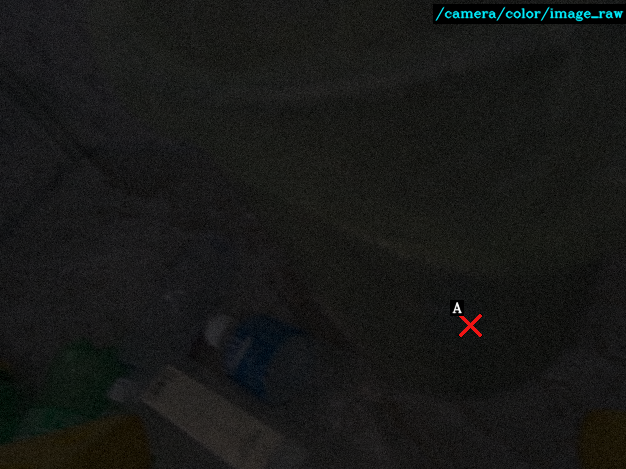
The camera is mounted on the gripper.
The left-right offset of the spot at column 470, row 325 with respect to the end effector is 0.057m right.
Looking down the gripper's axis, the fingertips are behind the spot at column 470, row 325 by 0.123m.
